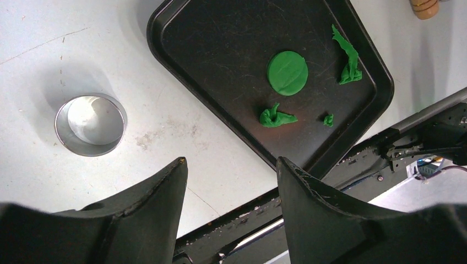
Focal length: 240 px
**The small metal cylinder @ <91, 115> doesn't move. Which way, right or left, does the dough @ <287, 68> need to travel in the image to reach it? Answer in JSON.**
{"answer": "left"}

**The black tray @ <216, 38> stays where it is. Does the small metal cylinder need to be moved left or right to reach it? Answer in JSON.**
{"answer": "right"}

